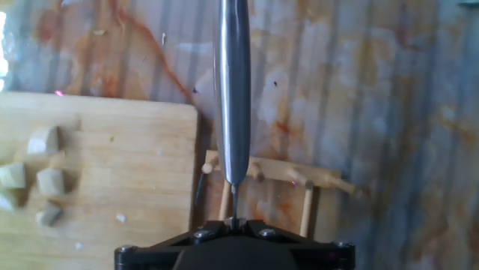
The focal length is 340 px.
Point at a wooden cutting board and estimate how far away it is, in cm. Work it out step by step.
Location: (125, 157)
Endpoints: (28, 181), (192, 181)
Size in pixels = 192 − 28 = 164 px
Actual size ≈ 18.1 cm
Distance from the camera = focal length × actual size / size in pixels = 340 × 18.1 / 164 = 37.5 cm
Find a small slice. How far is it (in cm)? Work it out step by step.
Location: (12, 171)
Endpoints: (13, 163), (13, 187)
Size in pixels = 187 − 163 = 24 px
Actual size ≈ 2.5 cm
Distance from the camera = focal length × actual size / size in pixels = 340 × 2.5 / 24 = 35.4 cm
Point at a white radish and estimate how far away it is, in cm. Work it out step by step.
Location: (50, 183)
Endpoints: (48, 168), (52, 195)
Size in pixels = √((52 − 48)² + (195 − 168)²) = 27 px
Actual size ≈ 2.9 cm
Distance from the camera = focal length × actual size / size in pixels = 340 × 2.9 / 27 = 36.5 cm
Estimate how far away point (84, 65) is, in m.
0.396
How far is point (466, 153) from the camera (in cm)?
40.4
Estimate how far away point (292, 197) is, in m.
0.397
